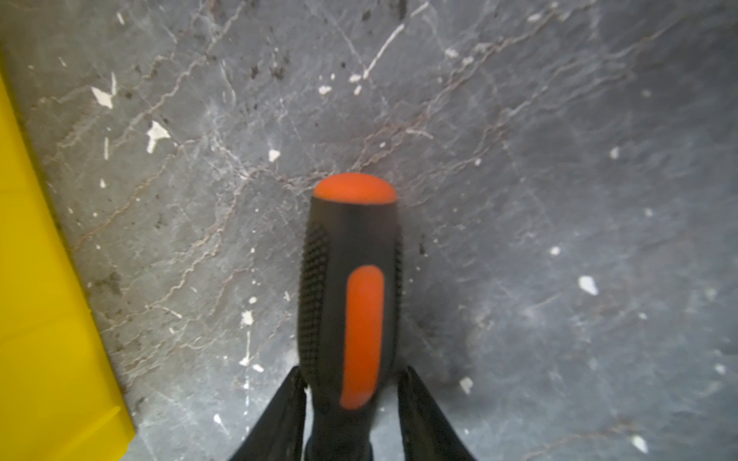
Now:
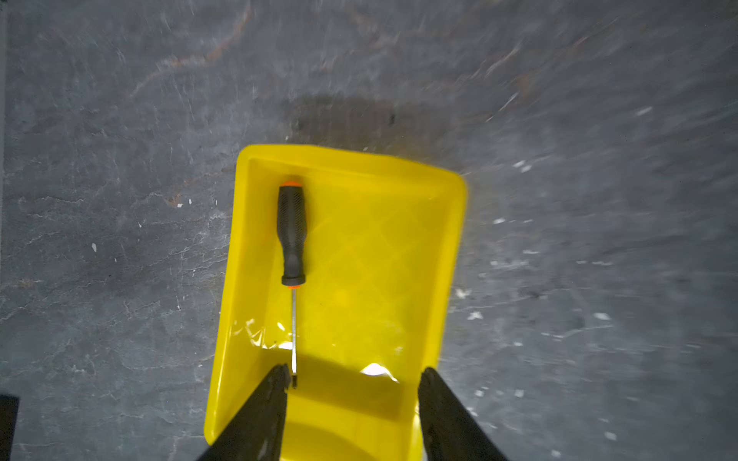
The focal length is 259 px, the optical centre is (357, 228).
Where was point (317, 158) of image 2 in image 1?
out of view
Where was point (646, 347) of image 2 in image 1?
out of view
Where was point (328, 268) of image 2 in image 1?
out of view
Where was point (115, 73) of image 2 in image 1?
out of view
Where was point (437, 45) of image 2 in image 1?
out of view
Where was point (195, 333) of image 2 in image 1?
out of view
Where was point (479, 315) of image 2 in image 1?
[162, 120]
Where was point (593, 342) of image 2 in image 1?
[460, 28]
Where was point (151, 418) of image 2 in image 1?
out of view
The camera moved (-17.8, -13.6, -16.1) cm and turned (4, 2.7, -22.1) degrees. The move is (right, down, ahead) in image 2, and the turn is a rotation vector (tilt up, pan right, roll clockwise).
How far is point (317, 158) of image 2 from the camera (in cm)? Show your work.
In image 1: out of view, so can't triangulate
Depth ≈ 19.9 cm
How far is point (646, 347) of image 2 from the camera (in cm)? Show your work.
In image 1: out of view, so can't triangulate
Depth ≈ 23.7 cm
